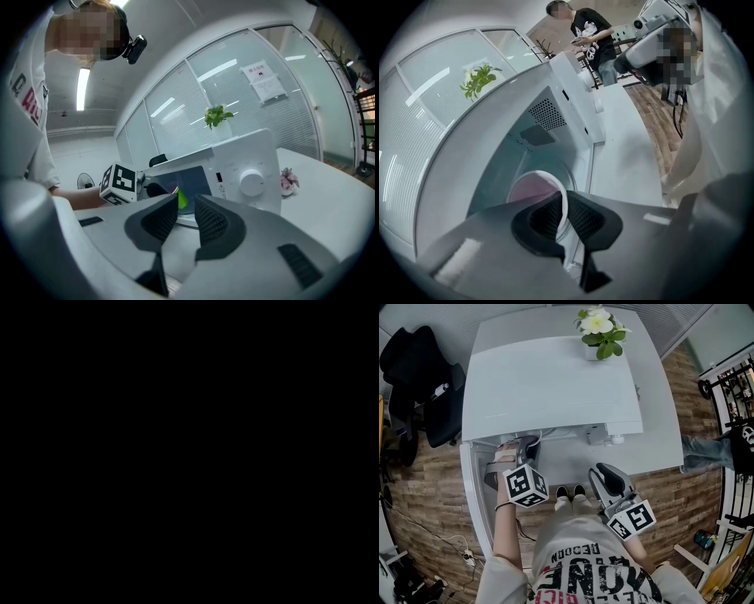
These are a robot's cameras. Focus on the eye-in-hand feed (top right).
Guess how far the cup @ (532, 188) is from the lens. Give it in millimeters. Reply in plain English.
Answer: The cup @ (532, 188) has a depth from the camera of 117mm.
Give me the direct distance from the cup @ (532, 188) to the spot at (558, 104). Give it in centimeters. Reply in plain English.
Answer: The distance of the cup @ (532, 188) from the spot at (558, 104) is about 14.0cm.
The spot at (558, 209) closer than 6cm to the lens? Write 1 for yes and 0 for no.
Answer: 0
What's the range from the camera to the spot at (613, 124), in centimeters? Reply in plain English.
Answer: In this image, the depth of the spot at (613, 124) is roughly 29.1cm.
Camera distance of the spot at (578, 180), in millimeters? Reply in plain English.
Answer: The spot at (578, 180) is at a depth of 199mm.
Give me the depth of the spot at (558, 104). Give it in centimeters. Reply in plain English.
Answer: The range from the camera to the spot at (558, 104) is 14.1cm.
